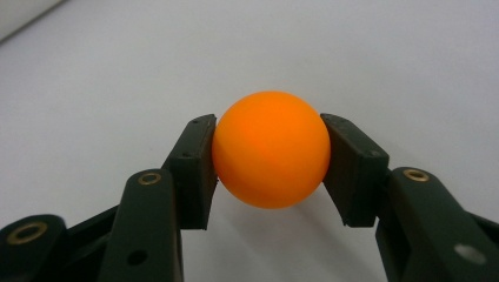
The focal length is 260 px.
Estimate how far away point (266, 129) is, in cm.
7.5
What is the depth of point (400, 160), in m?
0.128
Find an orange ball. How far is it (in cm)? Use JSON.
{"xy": [271, 148], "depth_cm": 7.4}
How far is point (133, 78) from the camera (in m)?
0.171
